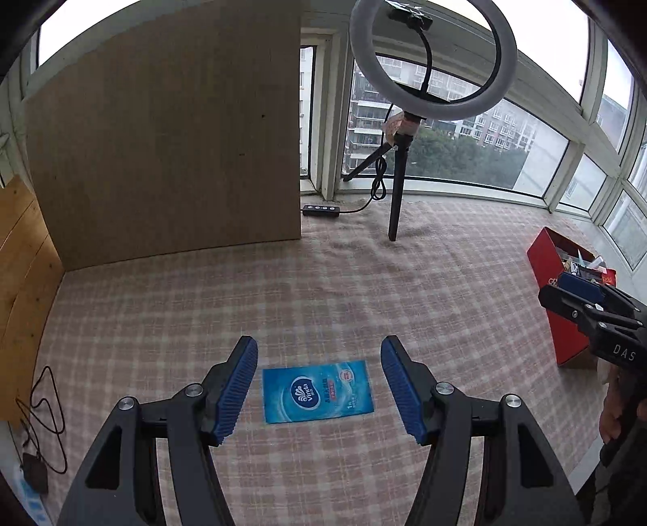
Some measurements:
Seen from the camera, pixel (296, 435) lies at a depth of twenty-three centimetres.
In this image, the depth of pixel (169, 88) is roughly twenty-two centimetres.
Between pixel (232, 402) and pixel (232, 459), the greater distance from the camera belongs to pixel (232, 459).
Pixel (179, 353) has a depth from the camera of twenty-eight centimetres.
